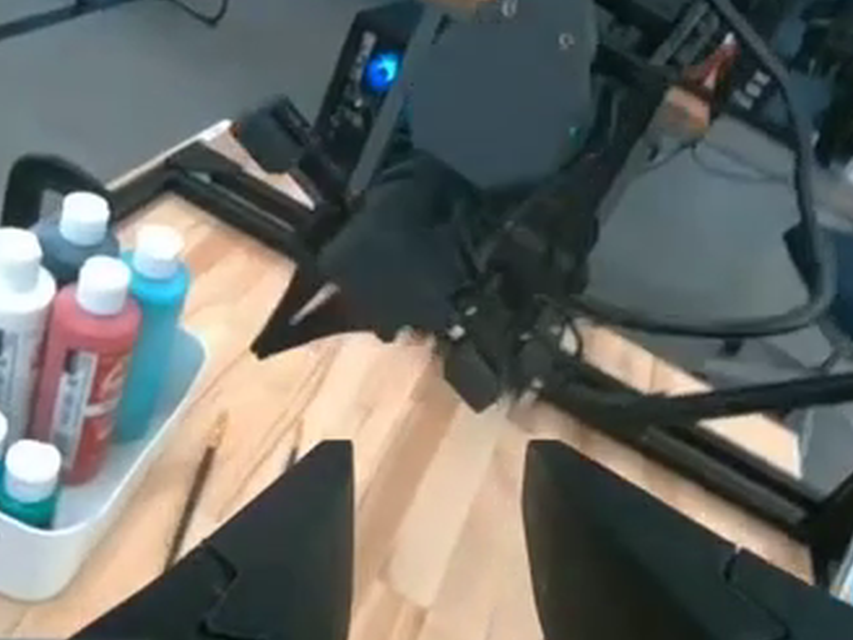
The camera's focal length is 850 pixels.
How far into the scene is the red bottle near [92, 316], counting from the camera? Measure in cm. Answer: 47.8 centimeters
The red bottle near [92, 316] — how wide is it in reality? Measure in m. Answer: 0.047 meters
